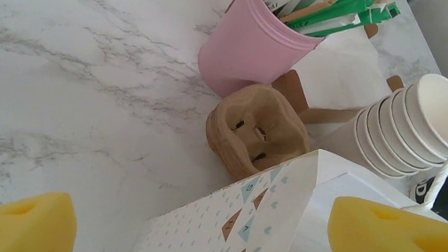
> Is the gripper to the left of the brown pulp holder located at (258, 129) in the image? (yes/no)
Yes
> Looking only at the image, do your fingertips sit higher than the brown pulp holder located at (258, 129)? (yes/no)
No.
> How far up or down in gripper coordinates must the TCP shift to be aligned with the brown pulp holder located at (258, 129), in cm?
16.2cm down.
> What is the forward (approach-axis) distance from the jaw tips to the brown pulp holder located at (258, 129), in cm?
About 29.4cm.
